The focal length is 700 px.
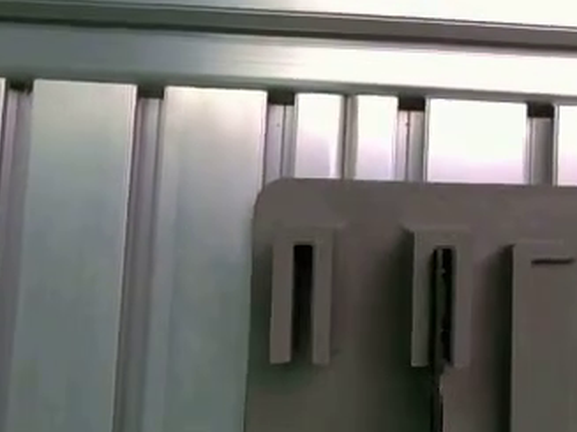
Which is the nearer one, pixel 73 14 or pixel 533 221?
pixel 533 221

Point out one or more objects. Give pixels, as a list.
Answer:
- ram (440, 378)

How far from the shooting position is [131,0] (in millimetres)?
214

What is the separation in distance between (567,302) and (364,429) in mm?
68

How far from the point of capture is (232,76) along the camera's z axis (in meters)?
0.212

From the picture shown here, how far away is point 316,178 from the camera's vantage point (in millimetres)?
205

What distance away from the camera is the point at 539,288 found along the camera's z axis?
0.616 ft

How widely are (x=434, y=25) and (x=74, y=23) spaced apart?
0.358ft

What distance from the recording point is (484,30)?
207 millimetres

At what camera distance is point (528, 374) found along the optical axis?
0.186 m

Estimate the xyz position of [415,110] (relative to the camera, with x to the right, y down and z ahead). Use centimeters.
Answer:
(3.9, -3.2, 21.0)

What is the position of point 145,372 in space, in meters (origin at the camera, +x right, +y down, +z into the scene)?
(-0.041, 0.046, 0.211)

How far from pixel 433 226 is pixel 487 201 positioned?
0.018 meters

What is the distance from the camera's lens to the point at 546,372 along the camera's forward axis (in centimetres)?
18.7

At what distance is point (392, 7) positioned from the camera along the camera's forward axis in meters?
0.208

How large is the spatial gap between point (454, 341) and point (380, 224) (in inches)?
1.67
